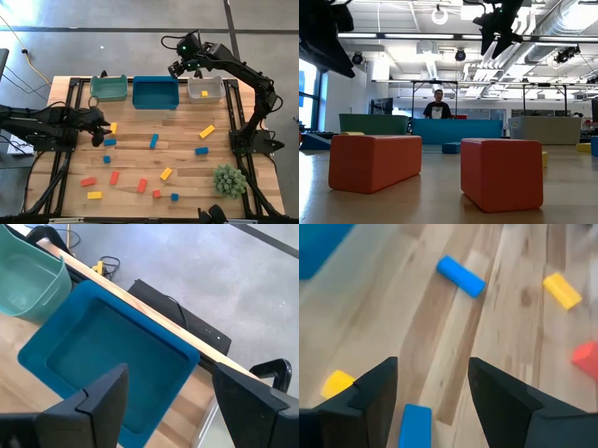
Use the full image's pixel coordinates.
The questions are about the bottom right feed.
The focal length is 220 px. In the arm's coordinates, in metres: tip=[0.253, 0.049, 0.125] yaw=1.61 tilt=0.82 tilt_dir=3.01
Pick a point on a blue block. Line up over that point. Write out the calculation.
Blue block: at (414, 424)
Where the gripper would land: (403, 404)
Error right in the picture ~ 0.010 m
Error up in the picture ~ -0.021 m
Picture right, in the arm's axes = (cos(yaw), sin(yaw)) = (cos(1.61), sin(1.61)) = (-0.039, 0.999)
Picture up, in the arm's axes = (-sin(yaw), cos(yaw)) = (-0.999, -0.039)
Move = error right * picture right + error up * picture up = 0.010 * (-0.039, 0.999) + (-0.021) * (-0.999, -0.039) = (0.021, 0.011) m
New position = tip + move = (0.253, 0.049) + (0.021, 0.011) = (0.274, 0.060) m
Length of the move = sqrt(0.021**2 + 0.011**2) = 0.024 m
Lined up already (within 0.02 m)? 0.024 >= 0.02, so no
